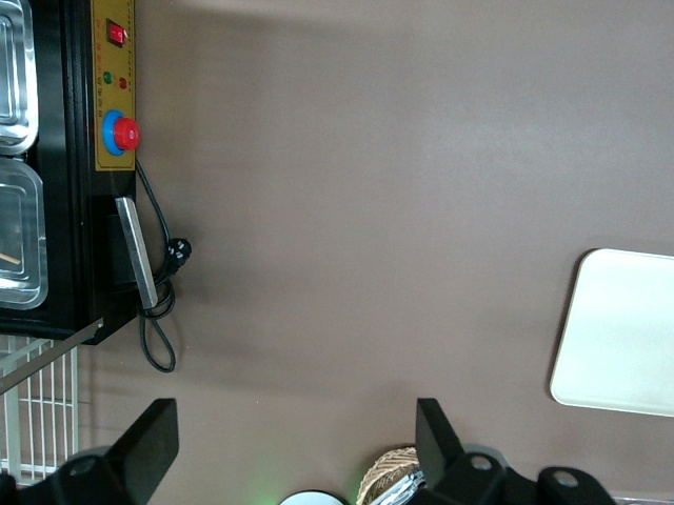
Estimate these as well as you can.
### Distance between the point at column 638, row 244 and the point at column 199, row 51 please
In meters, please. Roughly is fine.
roughly 0.69m

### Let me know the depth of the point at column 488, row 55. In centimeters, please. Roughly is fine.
roughly 55cm

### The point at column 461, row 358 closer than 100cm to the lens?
yes

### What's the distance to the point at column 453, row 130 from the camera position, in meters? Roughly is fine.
roughly 0.57m

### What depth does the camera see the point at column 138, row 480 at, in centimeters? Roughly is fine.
roughly 11cm

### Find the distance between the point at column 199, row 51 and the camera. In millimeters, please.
roughly 562mm

